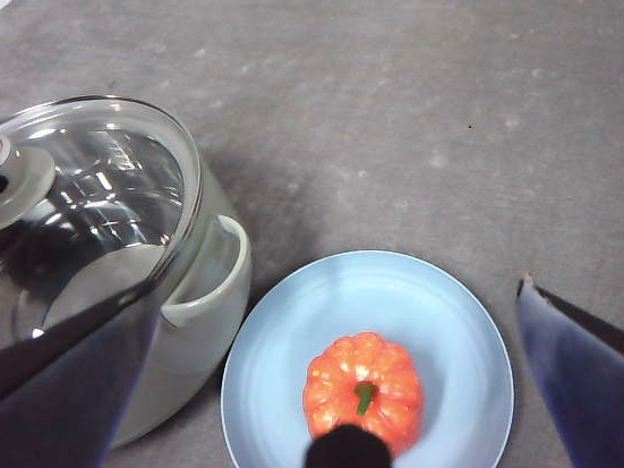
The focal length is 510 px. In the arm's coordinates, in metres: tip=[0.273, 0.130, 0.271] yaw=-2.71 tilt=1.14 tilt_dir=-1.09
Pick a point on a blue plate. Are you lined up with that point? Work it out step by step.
Blue plate: pixel (421, 311)
Where the gripper would land if lowered vertically: below the picture
Error right in the picture ~ 0.039 m
Error up in the picture ~ 0.134 m
Picture right, in the arm's axes = (cos(yaw), sin(yaw)) = (cos(-2.71), sin(-2.71)) = (-0.908, -0.418)
Picture up, in the arm's axes = (-sin(yaw), cos(yaw)) = (0.418, -0.908)
Move = error right * picture right + error up * picture up = 0.039 * (-0.908, -0.418) + 0.134 * (0.418, -0.908) = (0.021, -0.138) m
Target = tip + move = (0.273, 0.130) + (0.021, -0.138) = (0.294, -0.008) m
Length of the move = sqrt(0.021**2 + (-0.138)**2) = 0.140 m
Lined up (within 0.02 m)? 0.140 >= 0.02, so no
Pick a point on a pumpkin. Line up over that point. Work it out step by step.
Pumpkin: pixel (364, 391)
Where the gripper would land if lowered vertically: below the picture
Error right in the picture ~ -0.006 m
Error up in the picture ~ 0.052 m
Picture right, in the arm's axes = (cos(yaw), sin(yaw)) = (cos(-2.71), sin(-2.71)) = (-0.908, -0.418)
Picture up, in the arm's axes = (-sin(yaw), cos(yaw)) = (0.418, -0.908)
Move = error right * picture right + error up * picture up = -0.006 * (-0.908, -0.418) + 0.052 * (0.418, -0.908) = (0.027, -0.045) m
Target = tip + move = (0.273, 0.130) + (0.027, -0.045) = (0.300, 0.085) m
Length of the move = sqrt(0.027**2 + (-0.045)**2) = 0.052 m
Already lined up (within 0.02 m)? 0.052 >= 0.02, so no
